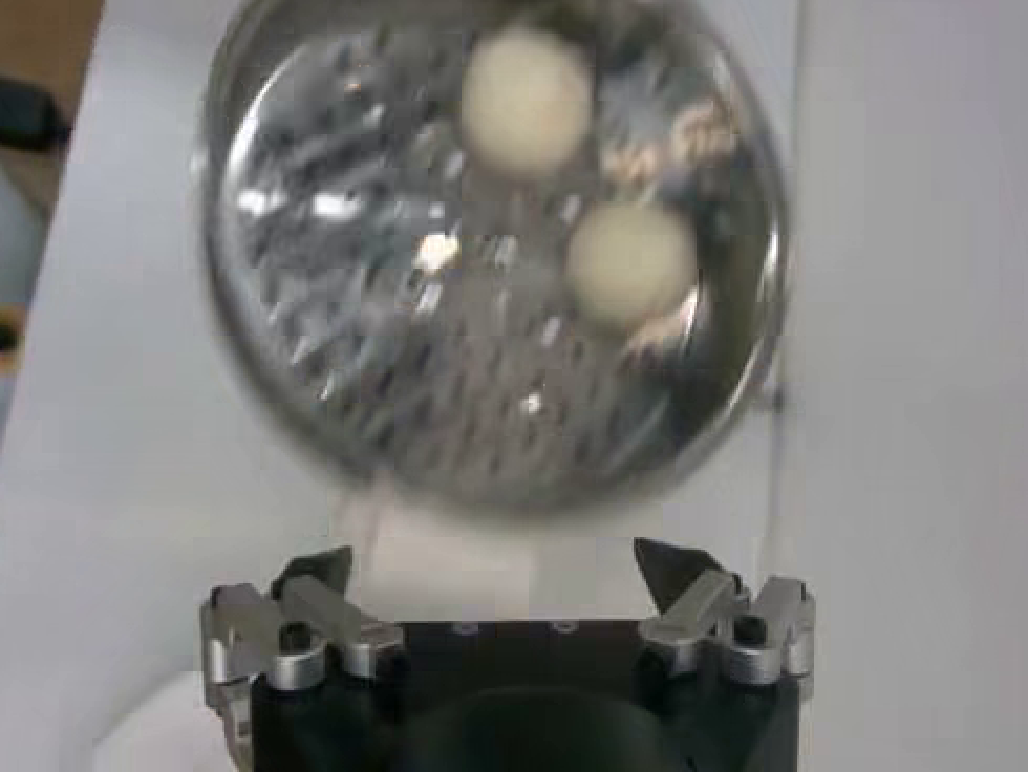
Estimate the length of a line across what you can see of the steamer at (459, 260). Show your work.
Actual span ~ 29.9 cm
Edge pixels: (208, 260), (785, 260)
Span in pixels = 785 - 208 = 577 px
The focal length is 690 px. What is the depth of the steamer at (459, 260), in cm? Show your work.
Distance from the camera = focal length * actual span / span in pixels = 690 * 29.9 / 577 = 35.8 cm
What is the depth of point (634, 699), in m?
0.14
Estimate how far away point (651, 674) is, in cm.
15.1
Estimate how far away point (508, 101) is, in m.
0.35
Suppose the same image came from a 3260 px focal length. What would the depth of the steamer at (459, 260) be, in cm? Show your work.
Distance from the camera = focal length * actual span / span in pixels = 3260 * 29.9 / 577 = 168.9 cm
